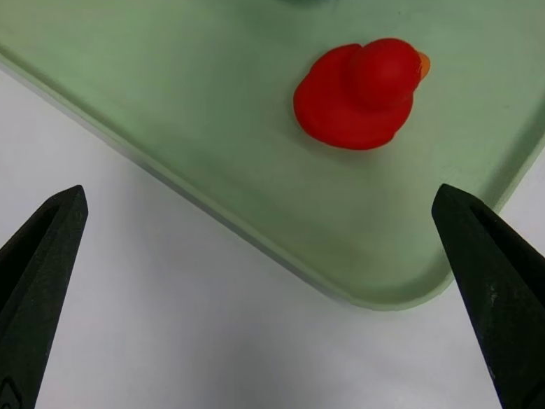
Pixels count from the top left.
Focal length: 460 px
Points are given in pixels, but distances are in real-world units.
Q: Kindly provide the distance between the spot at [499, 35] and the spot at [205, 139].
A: Approximately 14.1 cm.
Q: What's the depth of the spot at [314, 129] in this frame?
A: The depth is 19.4 cm.
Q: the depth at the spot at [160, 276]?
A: I'd say 20.4 cm.
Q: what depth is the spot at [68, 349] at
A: The spot at [68, 349] sits about 19.9 cm away.
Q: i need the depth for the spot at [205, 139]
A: That's 21.3 cm.
